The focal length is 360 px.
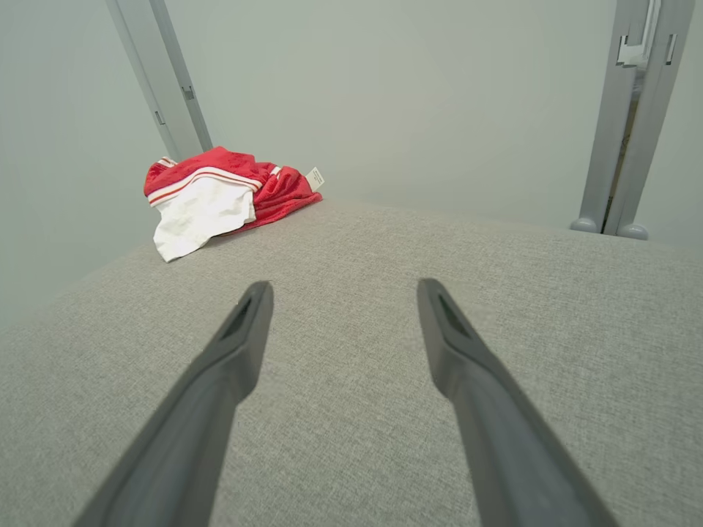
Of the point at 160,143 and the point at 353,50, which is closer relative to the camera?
the point at 353,50

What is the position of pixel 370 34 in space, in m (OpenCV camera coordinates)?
(0.034, -0.413, 0.645)

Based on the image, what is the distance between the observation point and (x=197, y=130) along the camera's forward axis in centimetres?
104.8

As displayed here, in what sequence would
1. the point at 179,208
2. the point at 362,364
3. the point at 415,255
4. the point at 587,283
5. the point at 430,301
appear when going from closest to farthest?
the point at 430,301, the point at 362,364, the point at 587,283, the point at 415,255, the point at 179,208

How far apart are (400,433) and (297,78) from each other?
0.784 m

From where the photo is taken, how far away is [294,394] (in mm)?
225

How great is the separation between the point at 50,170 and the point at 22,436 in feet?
2.564

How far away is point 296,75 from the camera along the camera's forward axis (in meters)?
0.778

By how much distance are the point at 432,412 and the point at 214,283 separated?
239mm

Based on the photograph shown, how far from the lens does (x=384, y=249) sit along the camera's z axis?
1.161 feet

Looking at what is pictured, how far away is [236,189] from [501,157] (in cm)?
45.4

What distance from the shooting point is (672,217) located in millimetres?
540

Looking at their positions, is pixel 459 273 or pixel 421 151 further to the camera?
pixel 421 151

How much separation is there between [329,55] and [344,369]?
68.1 cm

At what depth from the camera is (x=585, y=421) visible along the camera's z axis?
185 mm

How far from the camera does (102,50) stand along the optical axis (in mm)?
818

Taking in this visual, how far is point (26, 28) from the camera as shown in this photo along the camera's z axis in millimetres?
692

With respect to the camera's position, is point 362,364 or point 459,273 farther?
point 459,273

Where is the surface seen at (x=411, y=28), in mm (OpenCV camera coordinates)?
(102, -393, 603)

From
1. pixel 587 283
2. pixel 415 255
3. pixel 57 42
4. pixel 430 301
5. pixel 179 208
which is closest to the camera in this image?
pixel 430 301

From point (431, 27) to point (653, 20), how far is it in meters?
0.293

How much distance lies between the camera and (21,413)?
256mm

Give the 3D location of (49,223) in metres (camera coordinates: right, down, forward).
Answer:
(-0.708, -0.093, 0.793)
